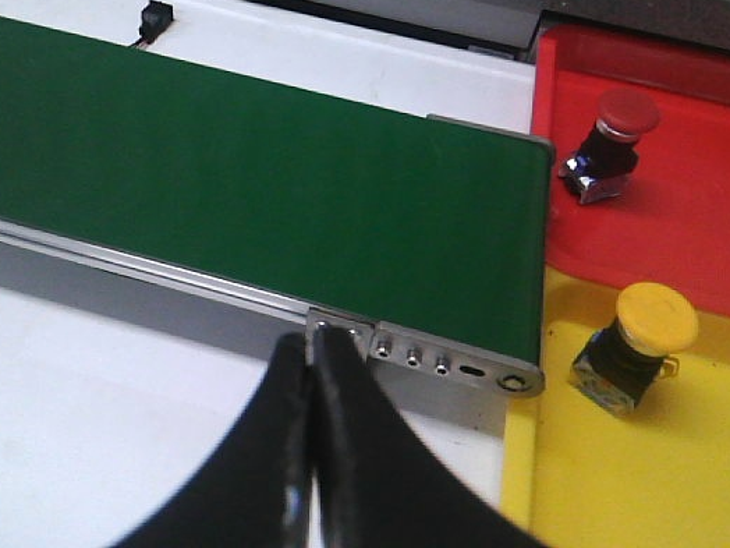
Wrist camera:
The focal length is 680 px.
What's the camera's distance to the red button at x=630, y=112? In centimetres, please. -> The red button at x=630, y=112 sits about 42.6 cm away.
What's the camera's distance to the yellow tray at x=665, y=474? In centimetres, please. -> The yellow tray at x=665, y=474 sits about 35.9 cm away.
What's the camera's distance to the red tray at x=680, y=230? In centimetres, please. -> The red tray at x=680, y=230 sits about 46.8 cm away.
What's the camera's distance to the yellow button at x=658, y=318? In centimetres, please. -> The yellow button at x=658, y=318 sits about 33.2 cm away.
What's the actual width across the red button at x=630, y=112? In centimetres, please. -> roughly 3.6 cm
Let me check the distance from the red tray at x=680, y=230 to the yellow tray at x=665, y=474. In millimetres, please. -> About 176 mm, straight-line.
